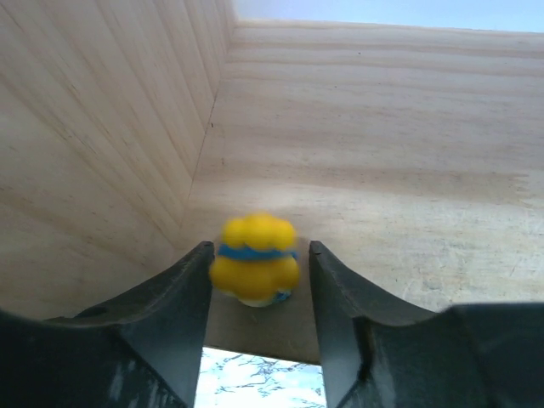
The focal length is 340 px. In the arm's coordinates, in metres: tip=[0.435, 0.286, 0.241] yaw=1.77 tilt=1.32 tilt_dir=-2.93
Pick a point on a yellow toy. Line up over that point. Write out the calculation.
Yellow toy: at (253, 269)
Where the gripper would land: (260, 249)
Offset right in the picture ≈ 0.002 m
Offset up in the picture ≈ -0.018 m
Picture right, in the arm's axes = (cos(yaw), sin(yaw)) = (cos(1.77), sin(1.77)) = (-0.198, 0.980)
Picture up, in the arm's axes = (-sin(yaw), cos(yaw)) = (-0.980, -0.198)
Move = offset right × picture right + offset up × picture up = 0.002 × (-0.198, 0.980) + (-0.018) × (-0.980, -0.198) = (0.017, 0.006) m
New position = tip + move = (0.435, 0.286) + (0.017, 0.006) = (0.452, 0.292) m
Length of the move = √(0.017² + 0.006²) = 0.018 m
Already lined up (within 0.02 m)? 0.018 < 0.02, so yes
